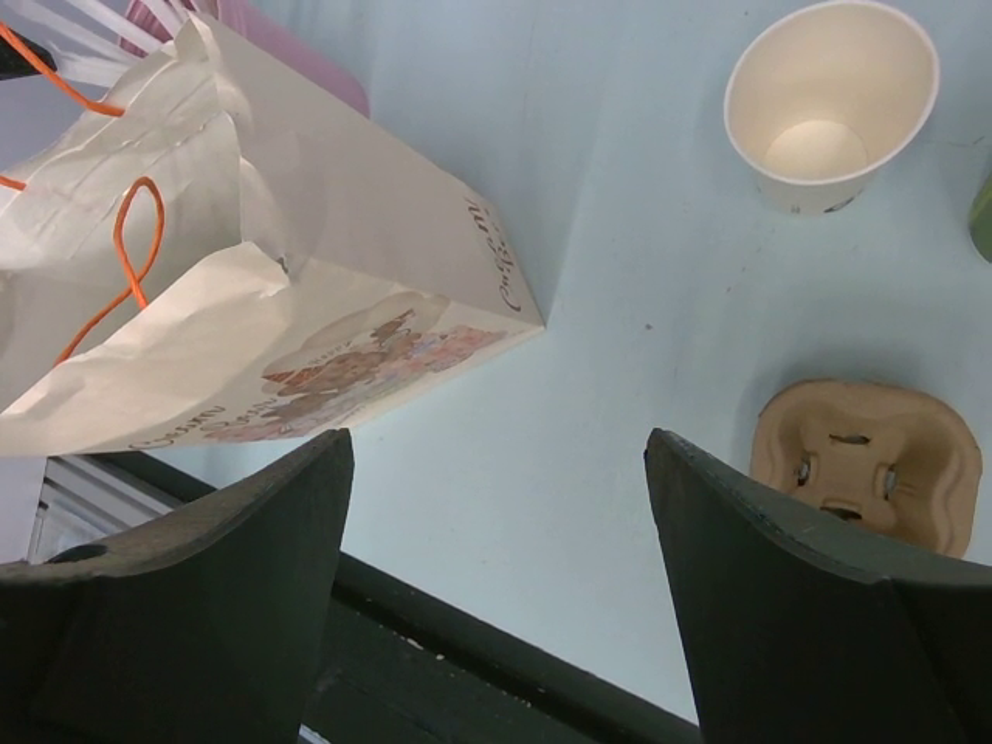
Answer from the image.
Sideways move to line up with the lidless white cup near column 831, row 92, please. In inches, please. 7 inches right, approximately.
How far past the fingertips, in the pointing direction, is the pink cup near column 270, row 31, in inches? Approximately 15 inches.
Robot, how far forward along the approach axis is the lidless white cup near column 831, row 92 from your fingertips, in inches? 10 inches in the pointing direction.
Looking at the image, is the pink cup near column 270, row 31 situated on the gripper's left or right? That's left.
